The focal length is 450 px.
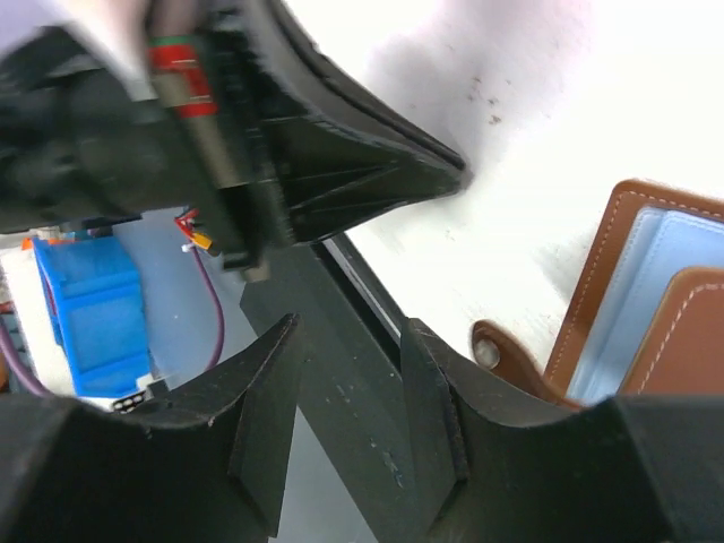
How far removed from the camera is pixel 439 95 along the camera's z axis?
20.0cm

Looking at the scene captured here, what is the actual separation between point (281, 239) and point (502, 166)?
0.317 ft

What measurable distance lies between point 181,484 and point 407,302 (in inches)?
7.86

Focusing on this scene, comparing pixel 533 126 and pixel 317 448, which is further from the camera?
pixel 317 448

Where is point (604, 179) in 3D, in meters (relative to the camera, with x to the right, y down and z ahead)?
(0.087, -0.032, 0.156)

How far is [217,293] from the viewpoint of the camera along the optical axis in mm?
453

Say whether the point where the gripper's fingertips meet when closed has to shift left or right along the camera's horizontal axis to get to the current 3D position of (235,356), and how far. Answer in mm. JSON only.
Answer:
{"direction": "left", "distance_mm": 26}

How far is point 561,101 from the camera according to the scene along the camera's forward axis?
0.529ft

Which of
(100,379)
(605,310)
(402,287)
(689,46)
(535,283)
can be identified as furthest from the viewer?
(100,379)

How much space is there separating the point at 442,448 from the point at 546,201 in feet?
0.408

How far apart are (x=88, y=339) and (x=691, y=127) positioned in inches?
28.93

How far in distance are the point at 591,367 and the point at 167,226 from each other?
1.605 ft

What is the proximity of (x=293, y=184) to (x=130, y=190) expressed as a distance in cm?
5.7

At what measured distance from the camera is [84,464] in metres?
0.036

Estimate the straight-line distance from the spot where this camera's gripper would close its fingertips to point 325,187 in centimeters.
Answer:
5.8

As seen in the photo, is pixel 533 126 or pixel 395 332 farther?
pixel 395 332

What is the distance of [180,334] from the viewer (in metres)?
0.592

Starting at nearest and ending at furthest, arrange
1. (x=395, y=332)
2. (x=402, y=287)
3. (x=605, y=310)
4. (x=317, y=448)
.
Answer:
(x=605, y=310) < (x=402, y=287) < (x=395, y=332) < (x=317, y=448)

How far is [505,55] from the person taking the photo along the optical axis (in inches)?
6.81

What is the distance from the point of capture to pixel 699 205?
0.442 ft

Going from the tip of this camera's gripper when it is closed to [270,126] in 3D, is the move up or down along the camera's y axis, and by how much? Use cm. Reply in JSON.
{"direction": "up", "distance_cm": 6.5}

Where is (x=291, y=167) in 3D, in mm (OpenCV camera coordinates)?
(-26, -39, 168)

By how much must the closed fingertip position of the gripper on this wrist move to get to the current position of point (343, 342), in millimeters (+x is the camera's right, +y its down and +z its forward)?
(-8, 31, 155)

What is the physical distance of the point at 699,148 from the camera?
0.134 meters

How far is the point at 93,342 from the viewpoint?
65.7 centimetres

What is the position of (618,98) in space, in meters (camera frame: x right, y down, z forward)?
(0.086, -0.057, 0.147)

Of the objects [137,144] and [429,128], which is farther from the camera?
[429,128]
